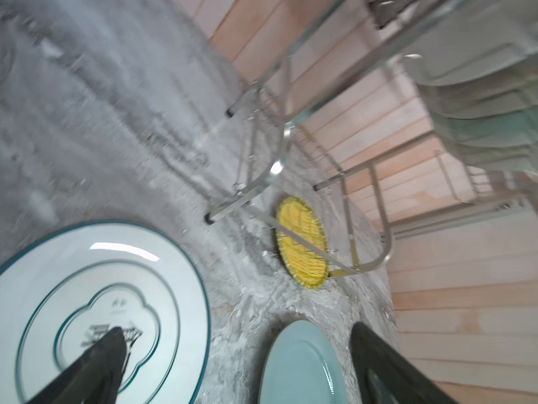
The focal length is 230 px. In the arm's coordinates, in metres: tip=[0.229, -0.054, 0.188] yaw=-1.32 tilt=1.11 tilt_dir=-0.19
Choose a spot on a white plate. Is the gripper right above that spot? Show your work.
White plate: pixel (106, 275)
Going straight down, the gripper lands at: (110, 337)
Gap right in the image ~ -0.017 m
Gap up in the image ~ 0.051 m
Image right, in the arm's axes = (cos(yaw), sin(yaw)) = (cos(-1.32), sin(-1.32)) = (0.248, -0.969)
Image up, in the arm's axes = (-sin(yaw), cos(yaw)) = (0.969, 0.248)
Move = gap right * image right + gap up * image up = -0.017 * (0.248, -0.969) + 0.051 * (0.969, 0.248) = (0.045, 0.029) m
New position = tip + move = (0.229, -0.054) + (0.045, 0.029) = (0.274, -0.025) m
Length of the move = sqrt(0.045**2 + 0.029**2) = 0.054 m
Lined up (within 0.02 m)? 0.054 >= 0.02, so no
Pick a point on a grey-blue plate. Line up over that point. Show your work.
Grey-blue plate: pixel (303, 373)
Going straight down, the gripper lands at: (110, 337)
Gap right in the image ~ 0.293 m
Gap up in the image ~ -0.052 m
Image right, in the arm's axes = (cos(yaw), sin(yaw)) = (cos(-1.32), sin(-1.32)) = (0.248, -0.969)
Image up, in the arm's axes = (-sin(yaw), cos(yaw)) = (0.969, 0.248)
Move = gap right * image right + gap up * image up = 0.293 * (0.248, -0.969) + (-0.052) * (0.969, 0.248) = (0.022, -0.297) m
New position = tip + move = (0.229, -0.054) + (0.022, -0.297) = (0.251, -0.351) m
Length of the move = sqrt(0.022**2 + (-0.297)**2) = 0.298 m
Lined up before the move (within 0.02 m)? 0.298 >= 0.02, so no
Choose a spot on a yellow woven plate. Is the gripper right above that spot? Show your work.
Yellow woven plate: pixel (307, 267)
Going straight down, the gripper lands at: (110, 337)
Gap right in the image ~ 0.337 m
Gap up in the image ~ 0.111 m
Image right, in the arm's axes = (cos(yaw), sin(yaw)) = (cos(-1.32), sin(-1.32)) = (0.248, -0.969)
Image up, in the arm's axes = (-sin(yaw), cos(yaw)) = (0.969, 0.248)
Move = gap right * image right + gap up * image up = 0.337 * (0.248, -0.969) + 0.111 * (0.969, 0.248) = (0.191, -0.299) m
New position = tip + move = (0.229, -0.054) + (0.191, -0.299) = (0.420, -0.353) m
Length of the move = sqrt(0.191**2 + (-0.299)**2) = 0.355 m
Lined up (within 0.02 m)? 0.355 >= 0.02, so no
